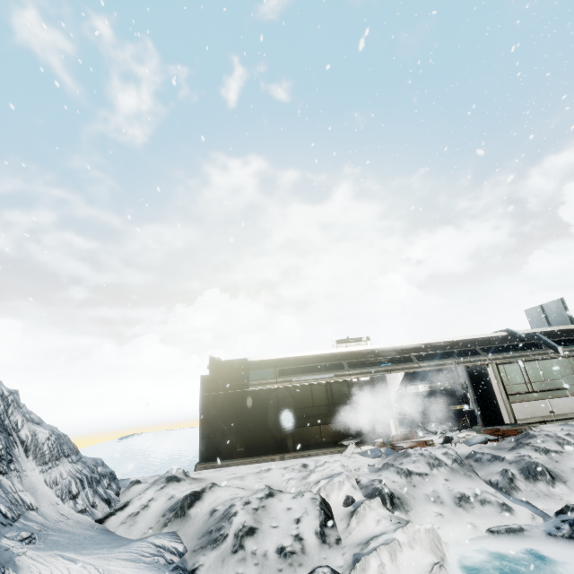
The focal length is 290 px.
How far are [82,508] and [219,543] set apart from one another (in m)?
4.21

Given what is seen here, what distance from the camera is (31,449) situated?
26.6 feet

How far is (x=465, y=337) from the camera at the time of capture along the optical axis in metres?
17.6

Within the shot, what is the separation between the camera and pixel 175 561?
622cm

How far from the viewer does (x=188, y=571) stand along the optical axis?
596 cm

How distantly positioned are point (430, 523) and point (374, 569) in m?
2.42

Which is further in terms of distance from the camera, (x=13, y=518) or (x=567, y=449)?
(x=567, y=449)

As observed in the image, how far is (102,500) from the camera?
8367mm

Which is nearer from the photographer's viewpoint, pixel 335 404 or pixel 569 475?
pixel 569 475

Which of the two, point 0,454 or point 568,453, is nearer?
point 0,454

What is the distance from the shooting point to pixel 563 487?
802 cm

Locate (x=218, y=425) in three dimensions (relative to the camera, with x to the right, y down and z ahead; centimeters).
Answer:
(-308, 622, 1288)

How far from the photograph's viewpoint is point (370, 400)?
1353 centimetres

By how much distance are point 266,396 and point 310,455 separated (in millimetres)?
3037

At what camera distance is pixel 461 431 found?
41.2ft

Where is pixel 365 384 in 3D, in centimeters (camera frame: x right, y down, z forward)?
(377, 467, 1378)

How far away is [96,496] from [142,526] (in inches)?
75.0

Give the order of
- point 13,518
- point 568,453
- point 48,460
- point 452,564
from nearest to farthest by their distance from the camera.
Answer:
1. point 452,564
2. point 13,518
3. point 48,460
4. point 568,453

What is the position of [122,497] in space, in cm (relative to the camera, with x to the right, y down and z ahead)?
(-528, 674, 920)

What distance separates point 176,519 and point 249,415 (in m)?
5.57

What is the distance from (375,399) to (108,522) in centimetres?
1075

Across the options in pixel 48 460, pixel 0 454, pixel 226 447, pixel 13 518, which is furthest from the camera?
pixel 226 447

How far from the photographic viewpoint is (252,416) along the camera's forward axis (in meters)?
13.0
